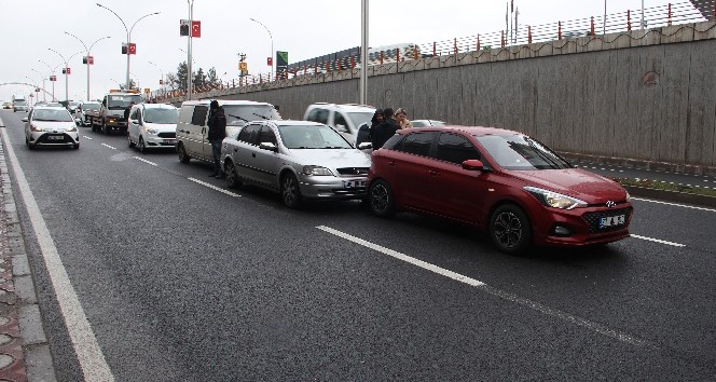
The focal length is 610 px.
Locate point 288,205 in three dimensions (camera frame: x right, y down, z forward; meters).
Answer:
(-1.18, 0.25, 10.41)

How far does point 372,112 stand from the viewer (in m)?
15.5

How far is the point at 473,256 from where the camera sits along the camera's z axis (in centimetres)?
716

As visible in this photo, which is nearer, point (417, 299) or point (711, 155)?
point (417, 299)

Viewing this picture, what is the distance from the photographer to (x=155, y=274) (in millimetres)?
6180

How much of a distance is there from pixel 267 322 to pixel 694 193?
33.8 ft

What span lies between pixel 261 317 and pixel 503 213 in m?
3.57

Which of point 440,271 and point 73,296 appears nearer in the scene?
point 73,296

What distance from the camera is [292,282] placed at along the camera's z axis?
598cm

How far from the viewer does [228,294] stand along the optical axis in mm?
5574

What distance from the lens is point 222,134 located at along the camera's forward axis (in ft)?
47.6

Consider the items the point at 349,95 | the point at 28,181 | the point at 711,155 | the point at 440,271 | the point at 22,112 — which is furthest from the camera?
the point at 22,112

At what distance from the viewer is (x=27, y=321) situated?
4.63m

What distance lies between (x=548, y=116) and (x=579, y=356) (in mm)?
21720

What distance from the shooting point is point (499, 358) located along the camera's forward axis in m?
4.15

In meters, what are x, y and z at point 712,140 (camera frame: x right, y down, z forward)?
(10.84, -1.54, 18.77)

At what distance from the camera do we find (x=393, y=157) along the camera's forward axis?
9305 millimetres

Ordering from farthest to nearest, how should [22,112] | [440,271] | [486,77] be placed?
[22,112]
[486,77]
[440,271]

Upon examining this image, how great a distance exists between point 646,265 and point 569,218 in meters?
1.01

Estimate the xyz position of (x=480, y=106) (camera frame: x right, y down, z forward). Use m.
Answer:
(5.69, -3.93, 28.48)

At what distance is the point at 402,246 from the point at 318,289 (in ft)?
6.94

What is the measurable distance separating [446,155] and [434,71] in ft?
78.5

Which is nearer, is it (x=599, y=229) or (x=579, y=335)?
(x=579, y=335)
